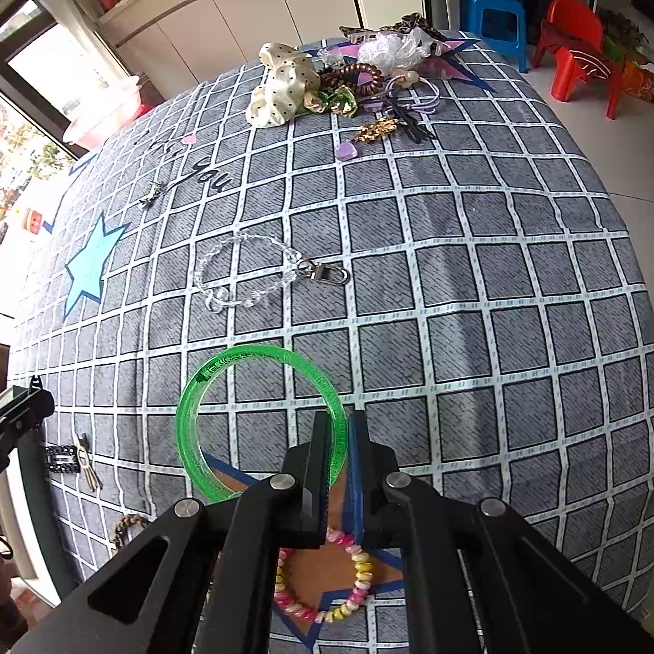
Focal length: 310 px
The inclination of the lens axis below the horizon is 70°.
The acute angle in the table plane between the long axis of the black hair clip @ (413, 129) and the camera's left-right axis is 67°.
